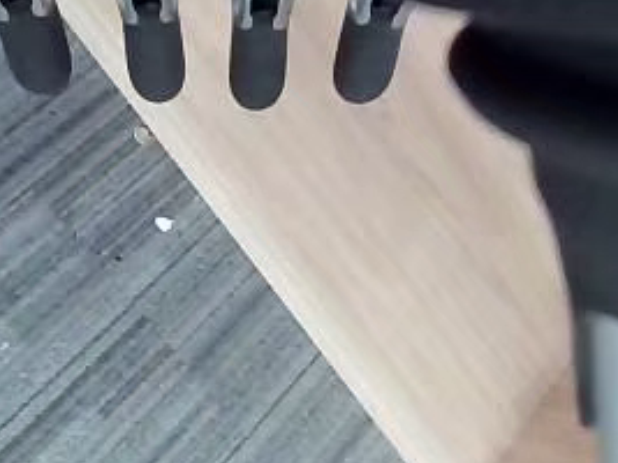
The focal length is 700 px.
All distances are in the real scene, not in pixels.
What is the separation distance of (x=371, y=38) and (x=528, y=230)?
715 mm

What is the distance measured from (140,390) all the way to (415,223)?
1.044 feet

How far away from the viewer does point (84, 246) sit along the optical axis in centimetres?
61.4

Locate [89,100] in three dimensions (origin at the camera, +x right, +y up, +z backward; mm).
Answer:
(-201, 120, -622)

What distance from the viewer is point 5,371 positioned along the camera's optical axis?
572 millimetres

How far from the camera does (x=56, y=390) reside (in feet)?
1.952

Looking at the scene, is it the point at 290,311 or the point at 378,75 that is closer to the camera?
the point at 378,75

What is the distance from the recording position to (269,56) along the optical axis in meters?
0.164

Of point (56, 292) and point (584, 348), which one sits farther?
point (56, 292)

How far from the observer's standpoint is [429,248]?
2.414ft

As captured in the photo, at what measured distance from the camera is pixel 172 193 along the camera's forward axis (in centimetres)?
66.2

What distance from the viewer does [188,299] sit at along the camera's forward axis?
2.184 feet

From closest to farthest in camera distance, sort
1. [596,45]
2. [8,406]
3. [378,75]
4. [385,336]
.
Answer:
[596,45]
[378,75]
[8,406]
[385,336]

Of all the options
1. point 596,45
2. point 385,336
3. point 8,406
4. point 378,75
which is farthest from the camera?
point 385,336

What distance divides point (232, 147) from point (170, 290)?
150 mm

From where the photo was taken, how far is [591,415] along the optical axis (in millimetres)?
66

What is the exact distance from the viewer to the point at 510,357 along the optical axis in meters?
0.788

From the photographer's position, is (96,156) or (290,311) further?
(290,311)

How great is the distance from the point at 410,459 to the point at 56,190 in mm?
467

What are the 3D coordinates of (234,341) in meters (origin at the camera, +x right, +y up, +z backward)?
(-0.074, -0.108, -0.690)

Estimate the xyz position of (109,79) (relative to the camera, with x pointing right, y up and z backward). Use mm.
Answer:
(-184, 141, -633)

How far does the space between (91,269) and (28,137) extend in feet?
0.422

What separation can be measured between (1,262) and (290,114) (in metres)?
0.291
